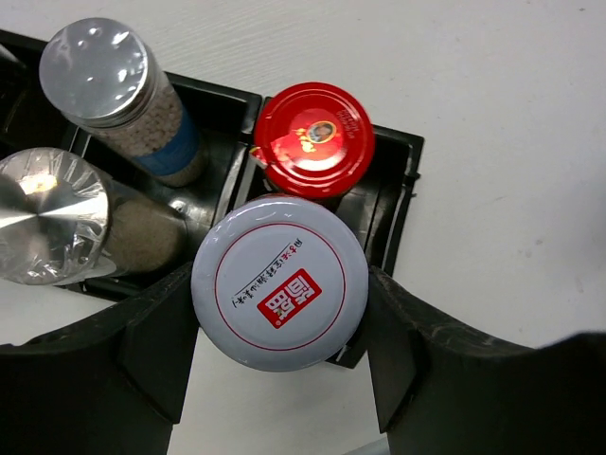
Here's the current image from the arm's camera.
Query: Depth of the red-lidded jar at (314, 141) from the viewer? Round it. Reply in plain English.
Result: From the viewpoint of this photo, the red-lidded jar at (314, 141) is 20 centimetres away.
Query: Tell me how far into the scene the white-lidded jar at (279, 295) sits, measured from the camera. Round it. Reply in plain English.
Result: Along the camera's viewing axis, the white-lidded jar at (279, 295) is 12 centimetres out.
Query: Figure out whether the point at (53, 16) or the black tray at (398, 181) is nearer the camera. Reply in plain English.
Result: Between the point at (53, 16) and the black tray at (398, 181), the nearer to the camera turns out to be the black tray at (398, 181).
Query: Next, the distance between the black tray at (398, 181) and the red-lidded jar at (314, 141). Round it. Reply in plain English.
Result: A straight line from the black tray at (398, 181) to the red-lidded jar at (314, 141) would be 10 centimetres long.
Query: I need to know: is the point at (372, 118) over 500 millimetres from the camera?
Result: no
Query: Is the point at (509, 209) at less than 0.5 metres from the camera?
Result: yes
